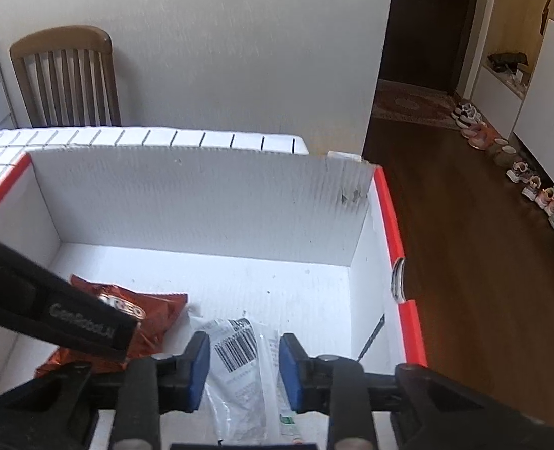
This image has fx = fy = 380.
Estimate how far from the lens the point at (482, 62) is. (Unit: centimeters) 229.3 centimeters
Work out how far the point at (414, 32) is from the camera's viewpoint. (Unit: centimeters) 235.8 centimeters
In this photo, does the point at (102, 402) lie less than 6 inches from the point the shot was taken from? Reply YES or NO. YES
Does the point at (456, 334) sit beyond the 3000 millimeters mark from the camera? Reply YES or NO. NO
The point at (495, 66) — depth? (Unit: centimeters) 218.2 centimeters
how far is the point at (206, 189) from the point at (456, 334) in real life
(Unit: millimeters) 1182 millimeters
